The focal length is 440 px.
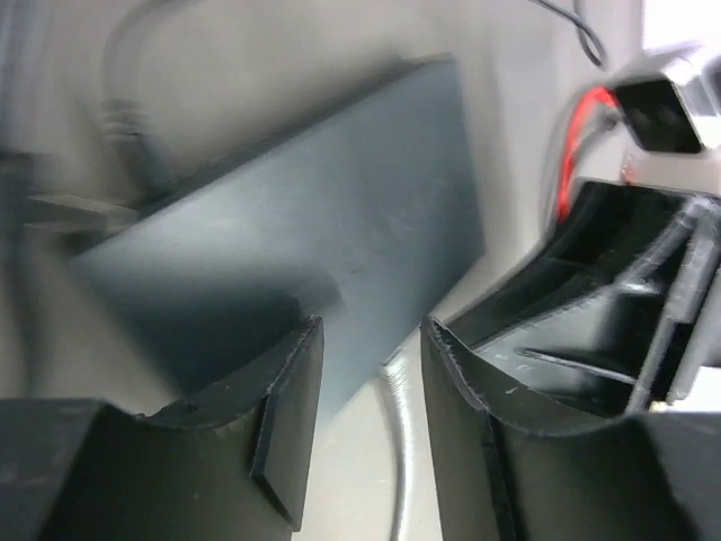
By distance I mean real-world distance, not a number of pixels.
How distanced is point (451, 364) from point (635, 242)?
11.6cm

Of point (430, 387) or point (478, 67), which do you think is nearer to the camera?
point (430, 387)

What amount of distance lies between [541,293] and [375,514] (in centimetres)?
15.2

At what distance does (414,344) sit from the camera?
23.7cm

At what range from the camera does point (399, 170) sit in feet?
0.54

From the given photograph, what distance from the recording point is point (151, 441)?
0.04 m

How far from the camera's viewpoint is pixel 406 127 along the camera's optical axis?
0.16 metres

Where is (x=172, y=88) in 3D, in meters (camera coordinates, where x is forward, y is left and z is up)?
(0.129, 0.056, 0.053)

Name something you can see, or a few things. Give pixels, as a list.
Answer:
- red wire (580, 124)

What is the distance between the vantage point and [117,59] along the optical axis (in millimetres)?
118

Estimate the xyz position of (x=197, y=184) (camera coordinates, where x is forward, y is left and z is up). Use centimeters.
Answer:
(12.0, 4.5, 2.3)

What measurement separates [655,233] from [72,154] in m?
0.19

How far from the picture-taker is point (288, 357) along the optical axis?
4.11 inches

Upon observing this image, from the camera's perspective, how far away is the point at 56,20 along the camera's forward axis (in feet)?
0.35

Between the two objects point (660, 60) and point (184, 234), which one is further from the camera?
point (660, 60)

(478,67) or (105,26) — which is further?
(478,67)

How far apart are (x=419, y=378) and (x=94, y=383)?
0.543 ft

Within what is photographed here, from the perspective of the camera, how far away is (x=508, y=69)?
26.2 cm
